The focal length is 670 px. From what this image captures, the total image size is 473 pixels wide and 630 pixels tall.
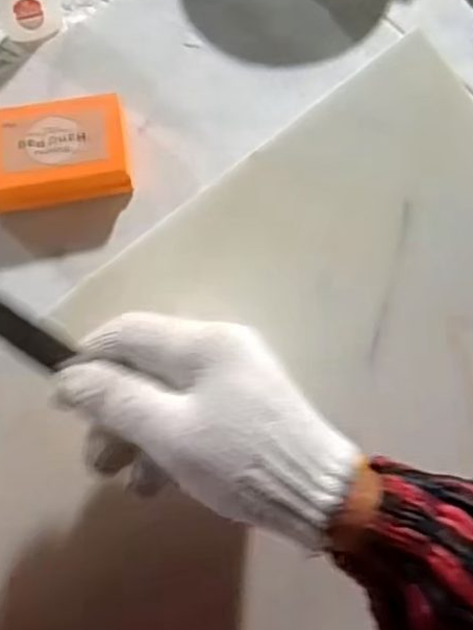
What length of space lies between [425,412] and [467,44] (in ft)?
0.846

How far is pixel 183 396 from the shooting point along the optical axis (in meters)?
0.285

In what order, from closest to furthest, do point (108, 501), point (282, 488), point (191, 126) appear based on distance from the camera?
point (282, 488)
point (108, 501)
point (191, 126)

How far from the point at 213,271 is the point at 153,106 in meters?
0.145

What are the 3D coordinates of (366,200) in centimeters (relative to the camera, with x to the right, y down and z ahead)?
(7.6, -6.8, 38.8)

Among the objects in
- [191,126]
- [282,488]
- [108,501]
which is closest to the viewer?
[282,488]

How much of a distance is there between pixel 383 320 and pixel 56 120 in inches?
9.21

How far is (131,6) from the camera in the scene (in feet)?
1.560

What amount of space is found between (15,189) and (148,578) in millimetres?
230

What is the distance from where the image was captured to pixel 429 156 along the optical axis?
15.65 inches

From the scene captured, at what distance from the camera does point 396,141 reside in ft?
1.285

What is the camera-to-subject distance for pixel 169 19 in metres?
0.468

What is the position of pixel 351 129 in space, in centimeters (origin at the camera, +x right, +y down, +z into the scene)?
(6.8, -11.0, 38.5)

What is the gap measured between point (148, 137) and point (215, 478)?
0.251 m

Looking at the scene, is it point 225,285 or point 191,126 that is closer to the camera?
point 225,285

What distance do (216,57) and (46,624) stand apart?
13.96 inches

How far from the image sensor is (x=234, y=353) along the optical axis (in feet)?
0.942

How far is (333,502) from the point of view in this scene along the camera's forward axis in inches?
10.83

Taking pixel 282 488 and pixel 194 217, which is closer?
pixel 282 488

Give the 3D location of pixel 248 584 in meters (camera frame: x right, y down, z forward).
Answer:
(0.007, 0.140, 0.376)

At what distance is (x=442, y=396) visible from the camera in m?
0.407

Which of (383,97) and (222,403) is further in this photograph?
(383,97)

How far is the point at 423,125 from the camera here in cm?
39.6
